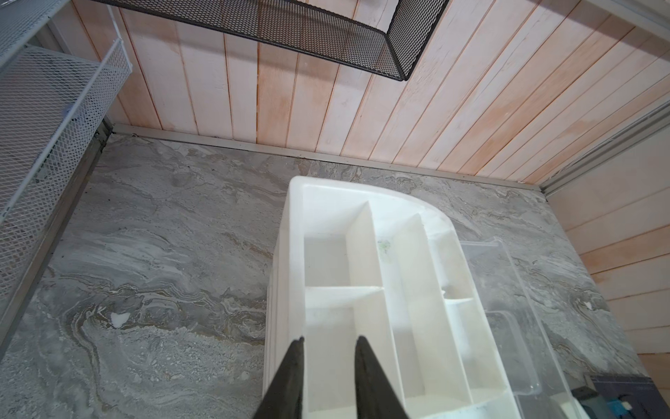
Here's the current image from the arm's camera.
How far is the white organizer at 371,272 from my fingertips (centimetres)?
7.7
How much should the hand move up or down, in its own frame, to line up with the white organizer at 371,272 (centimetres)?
2.1 down
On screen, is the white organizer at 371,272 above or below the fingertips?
above
